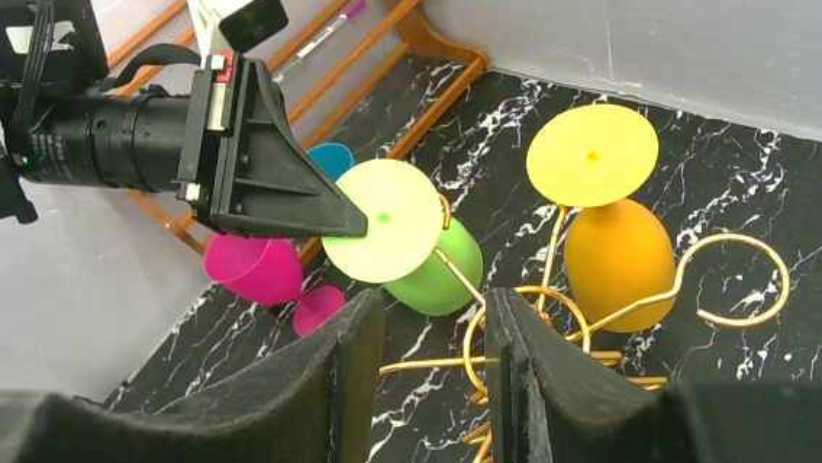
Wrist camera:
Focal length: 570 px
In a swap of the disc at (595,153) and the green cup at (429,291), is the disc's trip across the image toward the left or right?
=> Left
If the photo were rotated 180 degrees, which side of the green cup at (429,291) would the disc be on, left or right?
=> Left
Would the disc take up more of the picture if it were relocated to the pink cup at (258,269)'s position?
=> No
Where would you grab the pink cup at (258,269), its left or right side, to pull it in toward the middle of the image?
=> Right
